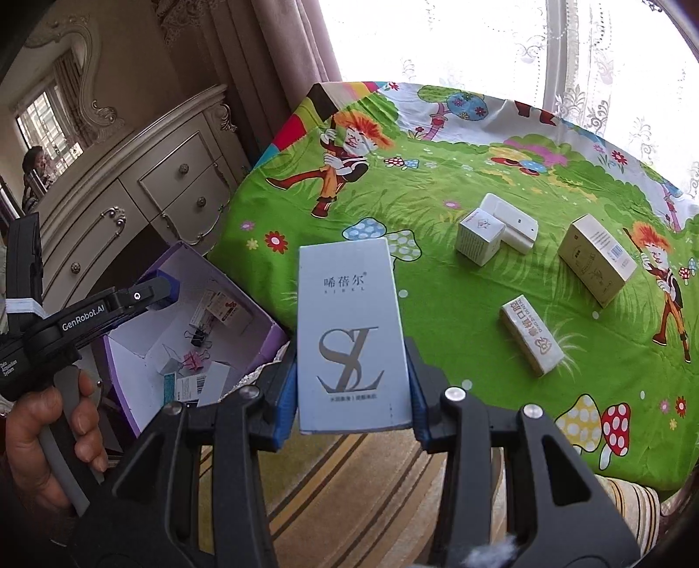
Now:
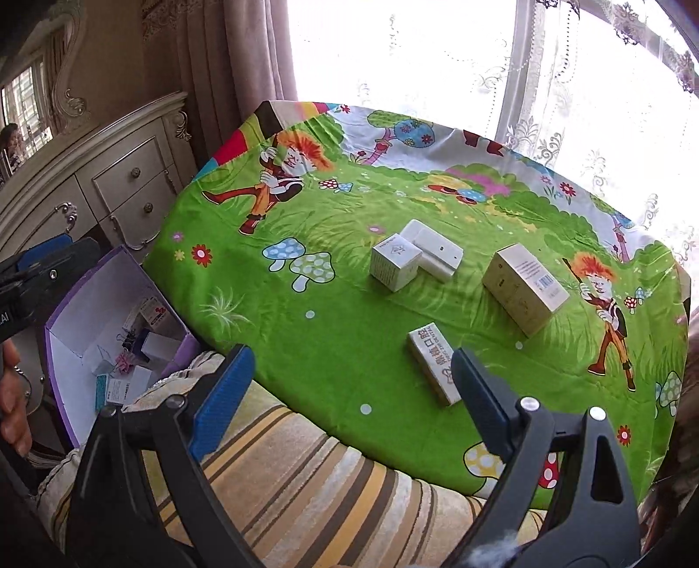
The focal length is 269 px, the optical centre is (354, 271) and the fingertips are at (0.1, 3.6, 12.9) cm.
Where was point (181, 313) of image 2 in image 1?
[262, 303]
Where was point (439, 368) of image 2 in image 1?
[532, 340]
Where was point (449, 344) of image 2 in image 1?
[538, 315]
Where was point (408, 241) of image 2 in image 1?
[490, 215]
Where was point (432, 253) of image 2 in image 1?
[512, 226]
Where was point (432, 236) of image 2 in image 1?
[509, 209]
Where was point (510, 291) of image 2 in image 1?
[585, 261]
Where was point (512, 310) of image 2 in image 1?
[587, 280]
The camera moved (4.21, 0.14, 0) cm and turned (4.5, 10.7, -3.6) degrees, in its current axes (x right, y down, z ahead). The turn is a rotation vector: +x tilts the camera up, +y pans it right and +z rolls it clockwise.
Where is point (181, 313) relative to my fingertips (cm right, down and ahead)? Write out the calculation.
Match in image 1: (262, 303)
Lens distortion: too large to triangulate
Estimated depth ≈ 26.7 cm
Right of the camera ≈ -20.4 cm
Down from the camera ≈ 5.1 cm
From the fingertips = (right, down, depth) - fingertips = (-20.4, 5.1, 26.7) - (0.1, 3.6, 12.9) = (-20.5, 1.5, 13.8) cm
Between the fingers? no
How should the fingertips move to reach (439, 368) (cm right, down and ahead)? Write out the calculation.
Match in image 1: (532, 340)
Lens distortion: too large to triangulate
Estimated depth ≈ 21.7 cm
Right of the camera ≈ 7.5 cm
Down from the camera ≈ 8.6 cm
From the fingertips = (right, down, depth) - fingertips = (7.5, 8.6, 21.7) - (0.1, 3.6, 12.9) = (7.4, 5.0, 8.8) cm
Between the fingers? no
